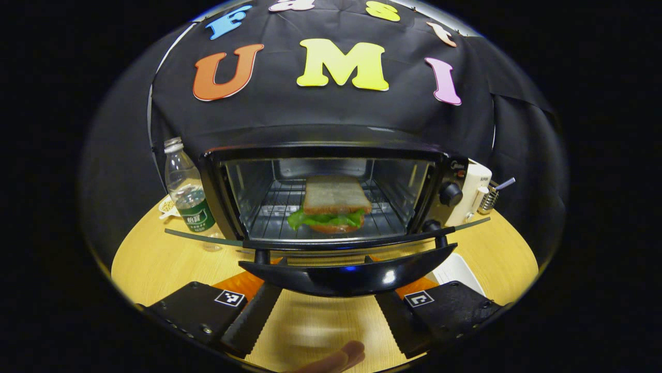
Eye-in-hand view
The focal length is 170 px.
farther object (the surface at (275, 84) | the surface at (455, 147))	The surface at (455, 147)
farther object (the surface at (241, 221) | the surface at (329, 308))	The surface at (241, 221)
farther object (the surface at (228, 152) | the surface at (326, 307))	The surface at (326, 307)
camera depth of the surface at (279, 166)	14.2 inches
